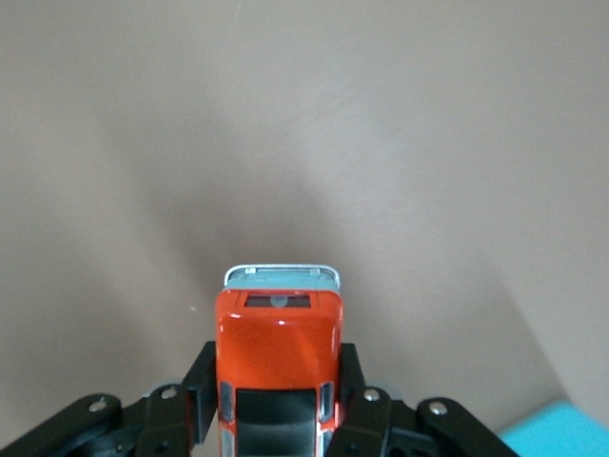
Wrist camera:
farther one between the box seen at 562,430 and the bus seen at 278,354:
The box
direct distance the spot at 47,286–the spot at 55,54:
7 inches
the spot at 561,32 distance to camera:
10 inches
the box seen at 562,430 distance from the bus seen at 278,354:
10 inches
